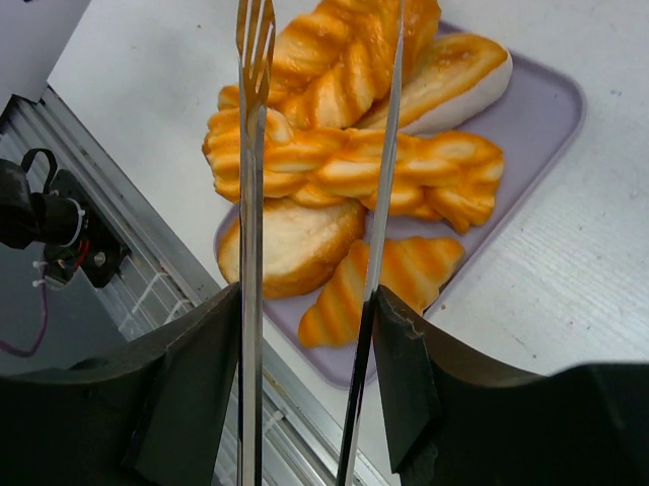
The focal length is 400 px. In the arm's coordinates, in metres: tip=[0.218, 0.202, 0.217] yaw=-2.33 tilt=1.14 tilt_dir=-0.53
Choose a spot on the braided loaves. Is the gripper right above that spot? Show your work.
Braided loaves: pixel (345, 167)
Going straight down, the gripper lands at: (423, 312)
Error right in the image ≈ -0.035 m
Error up in the image ≈ 0.102 m
Image right, in the arm's axes = (cos(yaw), sin(yaw)) = (cos(-2.33), sin(-2.33)) = (-0.688, -0.725)
Image up, in the arm's axes = (-sin(yaw), cos(yaw)) = (0.725, -0.688)
Move = error right · image right + error up · image up = -0.035 · (-0.688, -0.725) + 0.102 · (0.725, -0.688) = (0.098, -0.045) m
New position = tip + move = (0.218, 0.202) + (0.098, -0.045) = (0.316, 0.157) m
Distance to move = √(0.098² + (-0.045)²) = 0.108 m
Lined up (within 0.02 m)? 0.108 ≥ 0.02, so no
